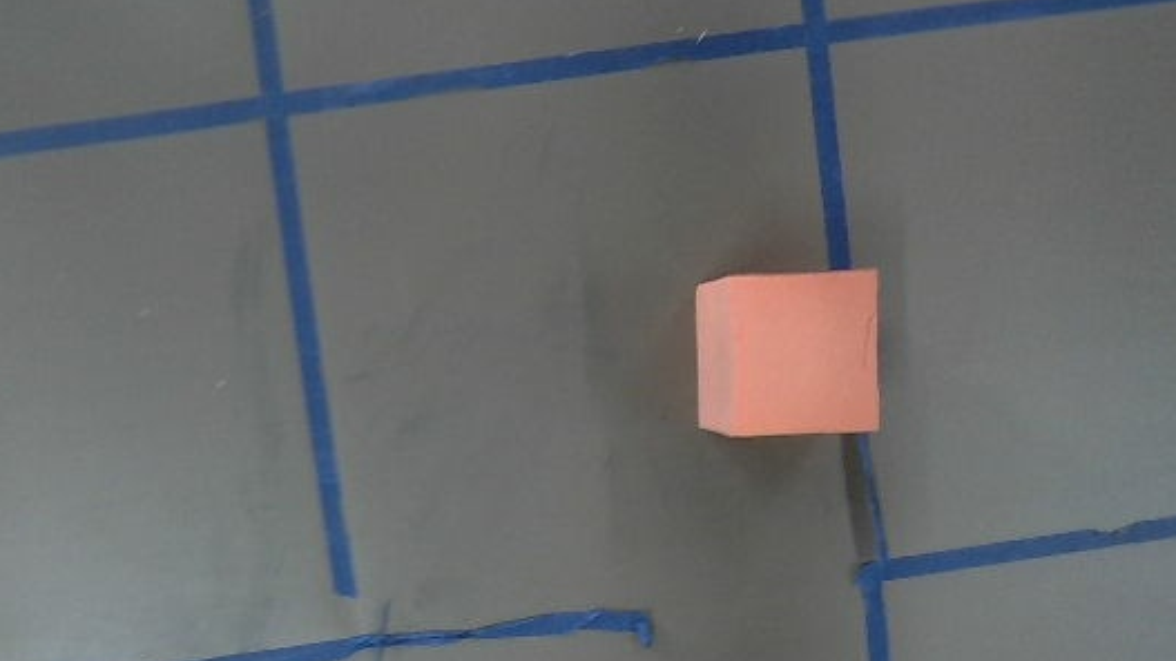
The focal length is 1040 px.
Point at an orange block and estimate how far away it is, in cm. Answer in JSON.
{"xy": [786, 340], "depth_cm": 40.8}
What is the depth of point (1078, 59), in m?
0.457
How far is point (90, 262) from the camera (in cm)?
44.8
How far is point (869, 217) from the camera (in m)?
0.461
